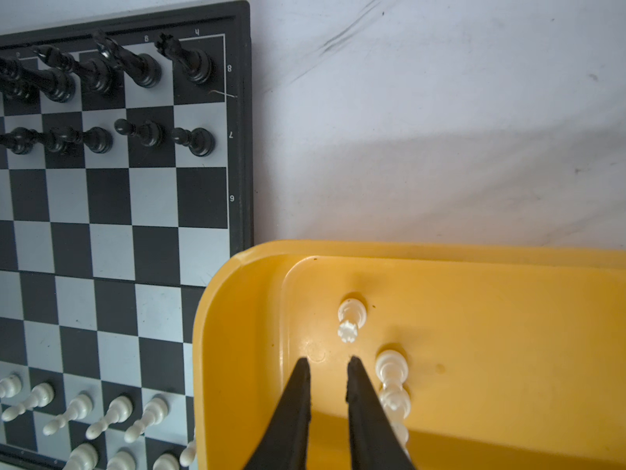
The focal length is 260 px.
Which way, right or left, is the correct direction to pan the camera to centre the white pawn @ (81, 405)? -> left
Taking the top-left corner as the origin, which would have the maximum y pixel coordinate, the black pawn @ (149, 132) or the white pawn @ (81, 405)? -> the white pawn
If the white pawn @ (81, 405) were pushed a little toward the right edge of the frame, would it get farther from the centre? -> no
